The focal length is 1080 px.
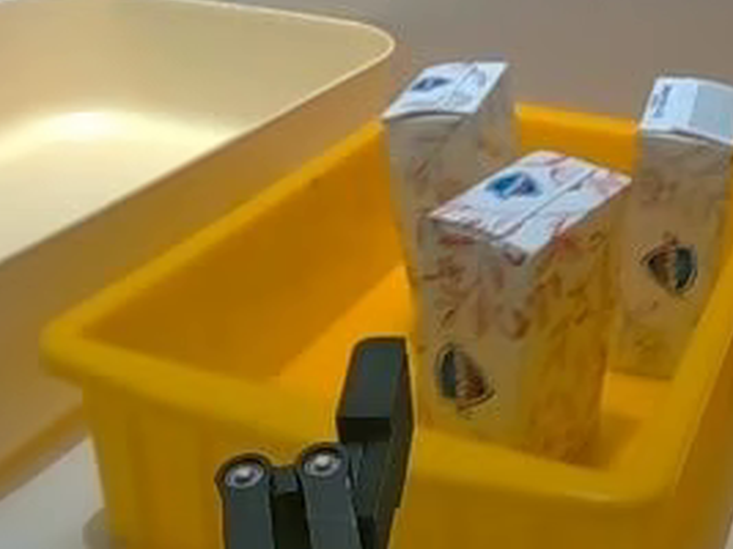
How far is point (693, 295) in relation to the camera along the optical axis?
376mm

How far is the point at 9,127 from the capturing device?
25.49 inches

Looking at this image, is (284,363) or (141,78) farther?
(141,78)

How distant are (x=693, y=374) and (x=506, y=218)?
0.217ft

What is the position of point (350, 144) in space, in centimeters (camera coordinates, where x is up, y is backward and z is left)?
(5.3, -44.2, 0.6)

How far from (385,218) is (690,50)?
0.166 meters

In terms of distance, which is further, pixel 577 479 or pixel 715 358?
pixel 715 358

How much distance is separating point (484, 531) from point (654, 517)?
0.140ft

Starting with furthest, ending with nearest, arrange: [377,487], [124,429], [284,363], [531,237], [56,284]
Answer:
1. [284,363]
2. [56,284]
3. [124,429]
4. [531,237]
5. [377,487]

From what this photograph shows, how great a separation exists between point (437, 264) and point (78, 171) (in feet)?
1.167

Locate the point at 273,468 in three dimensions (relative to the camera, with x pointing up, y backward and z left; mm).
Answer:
(-26, -156, 12)

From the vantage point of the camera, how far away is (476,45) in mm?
549

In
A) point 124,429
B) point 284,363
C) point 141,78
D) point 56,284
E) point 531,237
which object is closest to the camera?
point 531,237

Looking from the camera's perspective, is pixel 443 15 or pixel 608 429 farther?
pixel 443 15

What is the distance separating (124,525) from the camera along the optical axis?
0.344m

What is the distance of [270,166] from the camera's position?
0.452 metres

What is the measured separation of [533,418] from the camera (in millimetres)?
322

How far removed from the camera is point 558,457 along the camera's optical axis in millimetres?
349

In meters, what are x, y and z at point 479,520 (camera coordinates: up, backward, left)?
(-0.059, -0.266, -0.028)

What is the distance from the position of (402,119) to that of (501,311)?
0.106m

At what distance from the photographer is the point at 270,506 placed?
0.493 feet

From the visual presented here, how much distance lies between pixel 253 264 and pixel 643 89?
0.746 feet

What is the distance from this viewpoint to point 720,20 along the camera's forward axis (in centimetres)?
47.7
